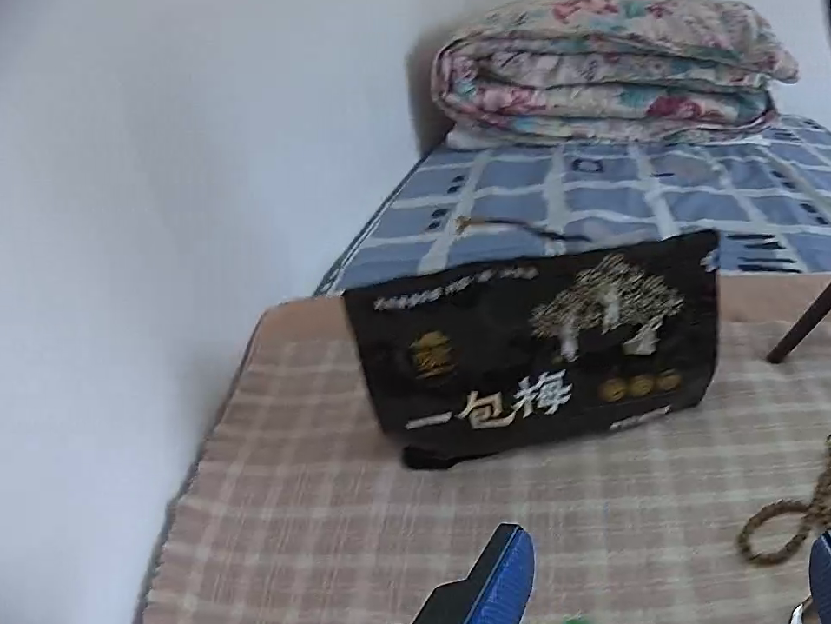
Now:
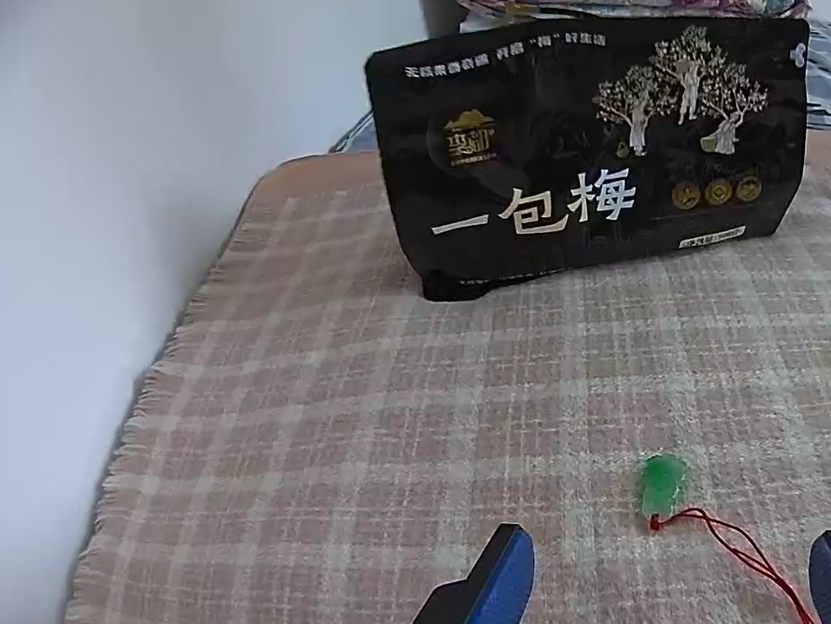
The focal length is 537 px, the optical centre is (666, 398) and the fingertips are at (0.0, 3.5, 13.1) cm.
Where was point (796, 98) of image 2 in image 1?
[710, 298]
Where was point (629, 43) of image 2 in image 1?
[557, 273]
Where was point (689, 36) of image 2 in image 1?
[608, 262]
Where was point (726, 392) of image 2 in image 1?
[633, 567]
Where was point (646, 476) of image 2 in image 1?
out of view
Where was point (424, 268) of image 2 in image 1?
[402, 444]
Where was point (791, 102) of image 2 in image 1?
[705, 303]
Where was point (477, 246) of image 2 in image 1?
[442, 435]
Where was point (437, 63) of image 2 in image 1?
[400, 295]
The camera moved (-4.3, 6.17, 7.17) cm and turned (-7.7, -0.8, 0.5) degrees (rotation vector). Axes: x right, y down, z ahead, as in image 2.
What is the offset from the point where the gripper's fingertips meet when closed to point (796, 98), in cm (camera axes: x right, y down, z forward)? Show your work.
Match in image 1: (710, 298)
Lens distortion: too large to triangulate
Depth ≈ 27.3 cm
Right of the camera ≈ 7.6 cm
Down from the camera ≈ -17.6 cm
Offset = (right, down, depth) - fingertips = (7.6, -17.6, 27.3) - (0.0, 3.5, 13.1) = (7.6, -21.1, 14.2) cm
Would the fingertips close on that exact spot? no
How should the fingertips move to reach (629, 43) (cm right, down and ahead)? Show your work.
Match in image 1: (557, 273)
Lens distortion: too large to triangulate
Depth ≈ 22.1 cm
Right of the camera ≈ -1.8 cm
Down from the camera ≈ -17.5 cm
Offset = (right, down, depth) - fingertips = (-1.8, -17.5, 22.1) - (0.0, 3.5, 13.1) = (-1.8, -21.0, 9.0) cm
Would the fingertips close on that exact spot? no
